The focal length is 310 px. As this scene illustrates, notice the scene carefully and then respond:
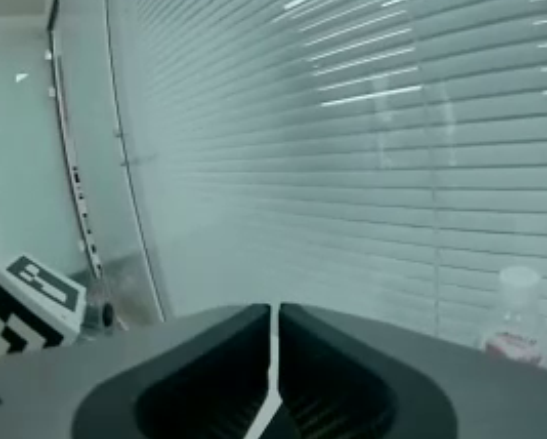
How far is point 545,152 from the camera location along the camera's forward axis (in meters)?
0.214

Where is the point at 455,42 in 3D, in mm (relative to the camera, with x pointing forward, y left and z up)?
(234, -174, 163)

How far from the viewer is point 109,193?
3.970 feet

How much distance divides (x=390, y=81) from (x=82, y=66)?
1.385 m

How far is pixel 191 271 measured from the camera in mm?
825

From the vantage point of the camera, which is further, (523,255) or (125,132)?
(125,132)

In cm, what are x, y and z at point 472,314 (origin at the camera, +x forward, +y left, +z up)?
(31.5, -22.2, -11.5)

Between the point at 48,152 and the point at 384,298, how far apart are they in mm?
2908

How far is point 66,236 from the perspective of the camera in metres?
2.570

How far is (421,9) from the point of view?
24.4cm

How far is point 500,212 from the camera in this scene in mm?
261

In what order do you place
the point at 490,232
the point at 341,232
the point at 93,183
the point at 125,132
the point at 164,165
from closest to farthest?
the point at 490,232
the point at 341,232
the point at 164,165
the point at 125,132
the point at 93,183

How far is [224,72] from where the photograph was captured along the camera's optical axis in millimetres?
489

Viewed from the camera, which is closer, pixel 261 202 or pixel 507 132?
pixel 507 132

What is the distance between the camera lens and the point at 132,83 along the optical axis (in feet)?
2.545

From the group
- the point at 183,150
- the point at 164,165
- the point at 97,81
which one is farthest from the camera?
the point at 97,81

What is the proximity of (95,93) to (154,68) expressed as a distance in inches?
22.98

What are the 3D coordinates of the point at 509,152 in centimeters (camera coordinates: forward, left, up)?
(23.8, -21.8, 5.4)

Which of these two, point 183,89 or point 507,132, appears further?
point 183,89

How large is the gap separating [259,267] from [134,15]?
28.51 inches

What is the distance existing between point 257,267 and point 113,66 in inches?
30.86

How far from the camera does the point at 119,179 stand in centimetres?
104.1

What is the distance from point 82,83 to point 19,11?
183.3 centimetres
